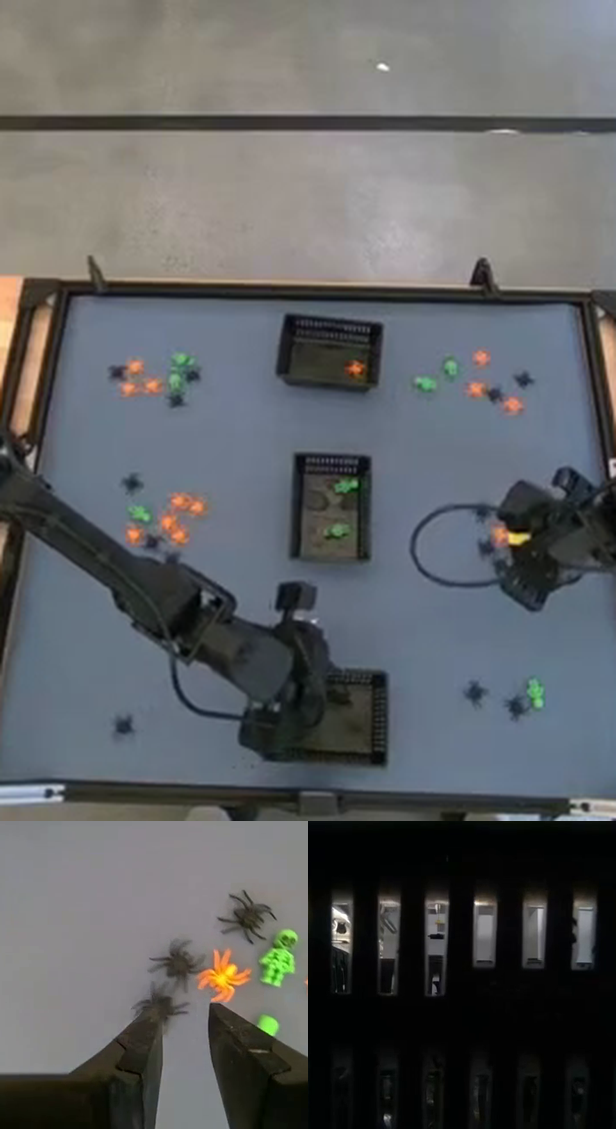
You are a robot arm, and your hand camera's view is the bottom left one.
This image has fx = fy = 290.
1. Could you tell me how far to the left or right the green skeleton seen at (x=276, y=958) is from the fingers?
0.061 m to the right
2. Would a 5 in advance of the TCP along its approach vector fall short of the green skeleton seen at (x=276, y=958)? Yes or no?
no
